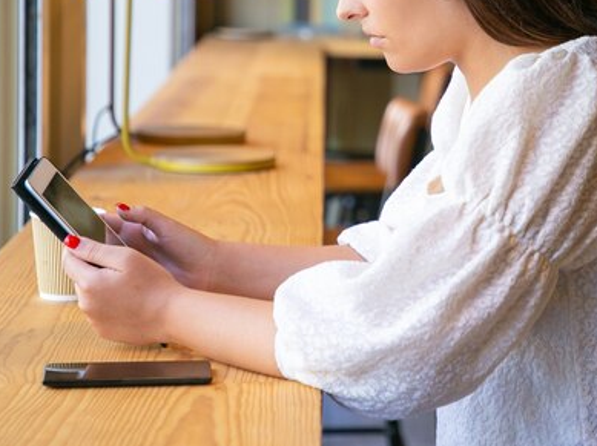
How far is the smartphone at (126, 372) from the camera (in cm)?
113.9
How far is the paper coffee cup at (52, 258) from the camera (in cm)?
137.6
